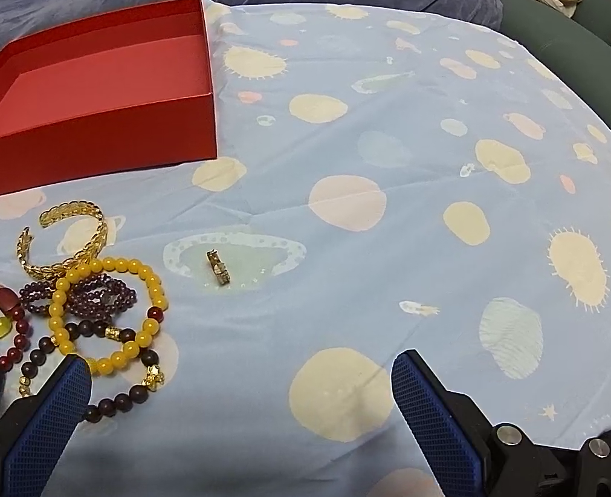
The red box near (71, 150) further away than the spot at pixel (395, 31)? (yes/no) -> No.
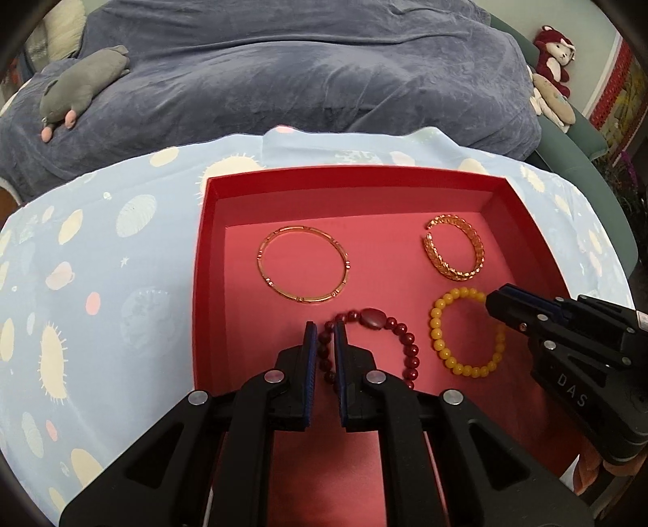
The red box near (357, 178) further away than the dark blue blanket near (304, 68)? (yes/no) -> No.
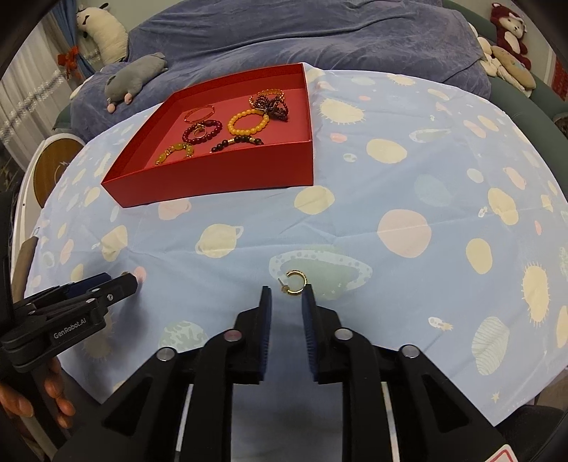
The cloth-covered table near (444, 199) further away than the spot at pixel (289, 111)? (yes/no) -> No.
